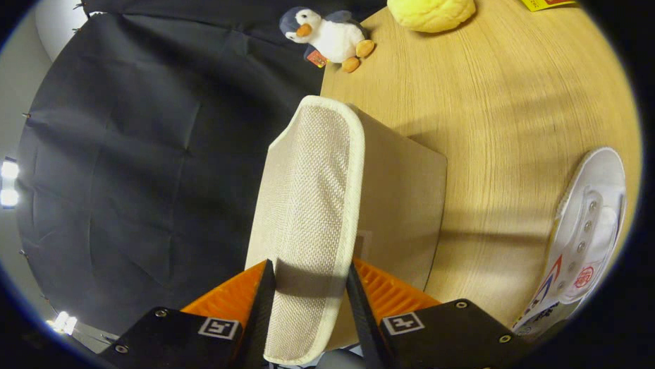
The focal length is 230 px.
Does this frame include the small plush penguin? Answer yes or no. Answer: yes
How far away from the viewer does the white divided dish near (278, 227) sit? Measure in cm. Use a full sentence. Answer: I can't tell, because I don't see any white divided dish.
